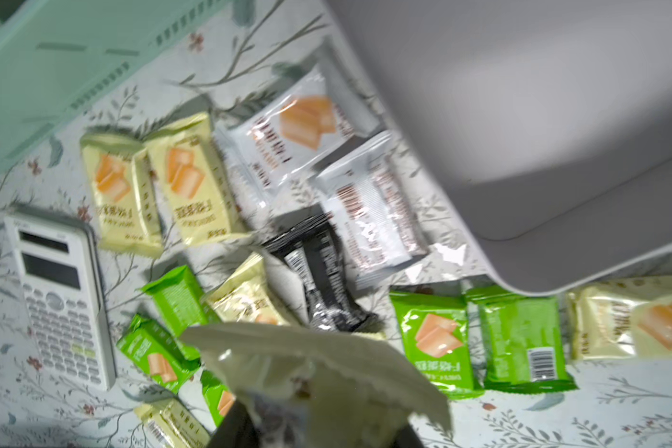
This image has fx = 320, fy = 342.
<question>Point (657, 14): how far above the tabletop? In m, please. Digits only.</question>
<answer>0.00</answer>
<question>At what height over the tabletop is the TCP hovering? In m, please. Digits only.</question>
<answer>0.13</answer>
